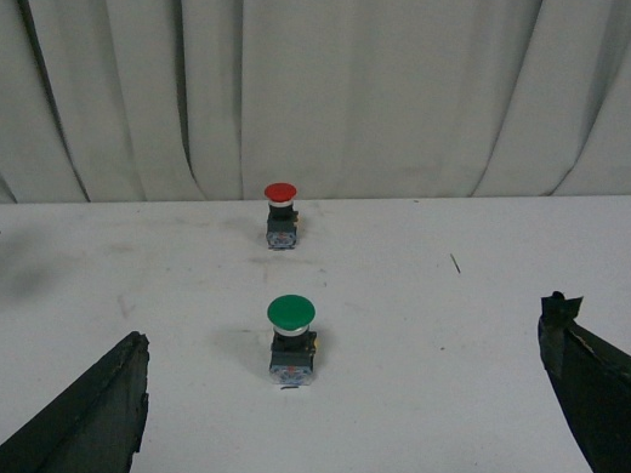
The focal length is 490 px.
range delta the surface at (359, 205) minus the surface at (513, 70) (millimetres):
98
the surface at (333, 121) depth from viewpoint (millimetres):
622
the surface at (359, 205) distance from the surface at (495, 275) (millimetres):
215
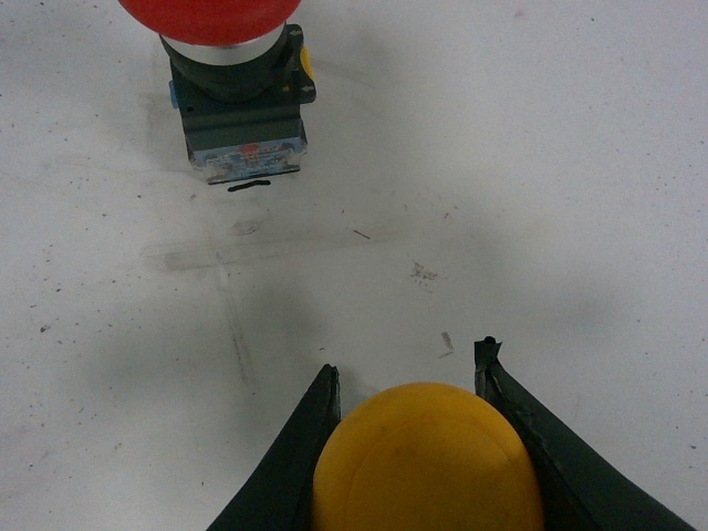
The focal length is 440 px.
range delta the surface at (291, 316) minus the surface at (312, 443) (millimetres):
72
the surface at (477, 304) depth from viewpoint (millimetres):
154
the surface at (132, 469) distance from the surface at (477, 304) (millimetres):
121
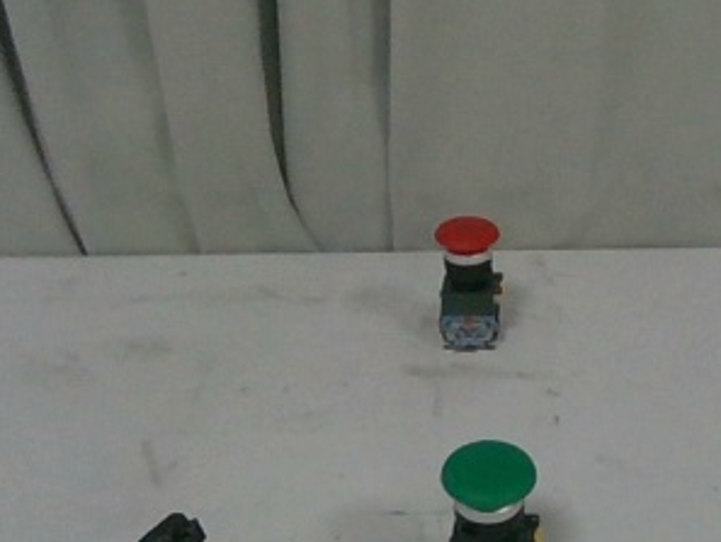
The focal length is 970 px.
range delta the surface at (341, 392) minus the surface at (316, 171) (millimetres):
-104
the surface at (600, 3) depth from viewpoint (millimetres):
579
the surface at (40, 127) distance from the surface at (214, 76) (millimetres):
133
